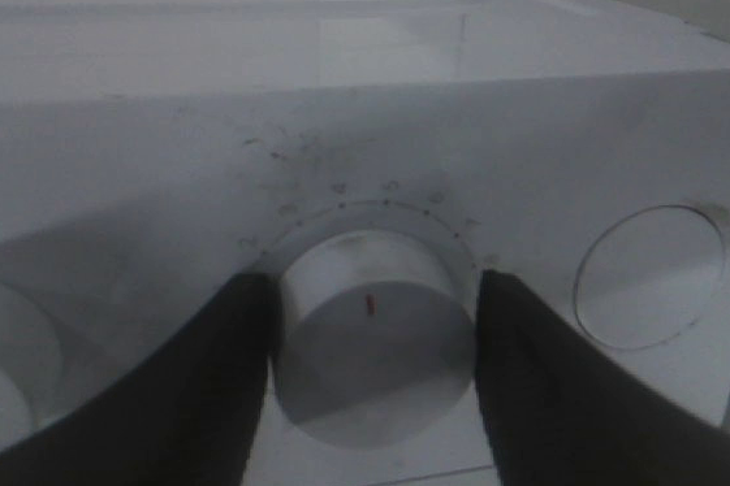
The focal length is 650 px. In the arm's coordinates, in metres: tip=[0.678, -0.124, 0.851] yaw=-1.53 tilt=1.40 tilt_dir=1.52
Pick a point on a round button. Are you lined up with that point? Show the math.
Round button: at (647, 277)
Spot straight below the gripper: (367, 322)
Gap right in the picture ≈ -0.008 m, after correcting for the viewing angle (in raw pixels, the point is right of the landing spot)
Gap up in the picture ≈ 0.000 m
Picture right, in the arm's axes = (cos(yaw), sin(yaw)) = (cos(-1.53), sin(-1.53)) = (0.041, -0.999)
Picture up, in the arm's axes = (-sin(yaw), cos(yaw)) = (0.999, 0.041)
Move = gap right × picture right + gap up × picture up = -0.008 × (0.041, -0.999) + 0.000 × (0.999, 0.041) = (0.000, 0.008) m
Goal = tip + move = (0.678, -0.124) + (0.000, 0.008) = (0.678, -0.116) m
Length of the move = √(0.000² + 0.008²) = 0.008 m
Lined up (within 0.02 m)? 0.008 < 0.02, so yes
